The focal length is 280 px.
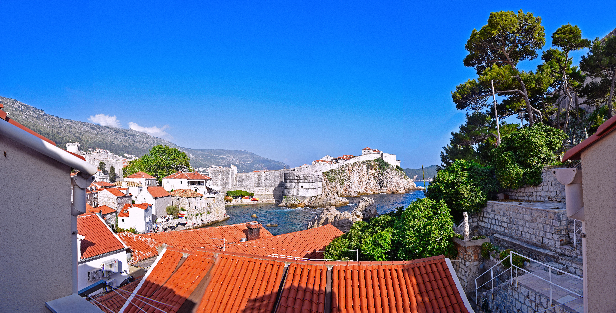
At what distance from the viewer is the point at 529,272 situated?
5359 millimetres

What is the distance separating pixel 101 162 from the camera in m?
63.1

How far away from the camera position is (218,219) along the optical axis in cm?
3566

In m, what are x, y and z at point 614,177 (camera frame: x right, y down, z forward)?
(2.32, 0.16, 2.08)

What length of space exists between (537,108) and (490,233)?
952 centimetres

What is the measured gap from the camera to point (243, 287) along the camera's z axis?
178 inches

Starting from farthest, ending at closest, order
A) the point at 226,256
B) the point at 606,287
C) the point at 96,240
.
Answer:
1. the point at 96,240
2. the point at 226,256
3. the point at 606,287

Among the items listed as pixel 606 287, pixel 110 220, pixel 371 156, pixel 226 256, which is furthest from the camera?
pixel 371 156

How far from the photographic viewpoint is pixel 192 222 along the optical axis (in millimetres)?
32719

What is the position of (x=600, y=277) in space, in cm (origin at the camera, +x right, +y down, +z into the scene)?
(234, 97, 220)

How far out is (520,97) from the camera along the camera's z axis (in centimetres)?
1412

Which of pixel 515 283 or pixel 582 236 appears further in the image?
pixel 515 283

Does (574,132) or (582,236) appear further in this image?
(574,132)

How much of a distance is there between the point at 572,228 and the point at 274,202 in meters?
52.5

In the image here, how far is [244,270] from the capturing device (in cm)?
484

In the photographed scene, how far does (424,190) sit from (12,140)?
35.8 ft

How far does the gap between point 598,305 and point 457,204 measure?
28.3 feet

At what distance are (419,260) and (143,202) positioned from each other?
3232 cm

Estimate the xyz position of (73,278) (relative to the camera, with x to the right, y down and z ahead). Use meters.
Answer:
(-2.02, 1.05, 2.38)

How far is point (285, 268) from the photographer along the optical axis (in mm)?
4836

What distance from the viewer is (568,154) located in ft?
8.11

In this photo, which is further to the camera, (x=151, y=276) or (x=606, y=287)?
(x=151, y=276)

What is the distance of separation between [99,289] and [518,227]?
39.8 ft
